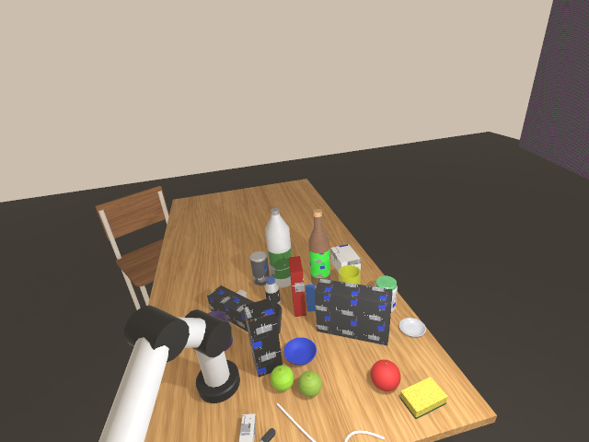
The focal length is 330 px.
**Question:** Say whether the bottle located at (272,290) is located less than 0.9 m from the camera that shot this.
**Answer:** no

**Question:** Say whether pixel (259,365) is located less than 0.5 m from the camera that shot this.
**Answer:** no

**Question:** Say whether pixel (521,317) is located less than 3 m from the camera that shot this.
**Answer:** yes

**Question:** Say whether the box located at (344,257) is located less than 1 m from the camera that shot this.
**Answer:** no

**Question:** Say whether pixel (310,386) is located less than 0.42 m from the camera that shot this.
**Answer:** no

**Question:** Say whether pixel (337,324) is located less than 0.6 m from the camera that shot this.
**Answer:** no

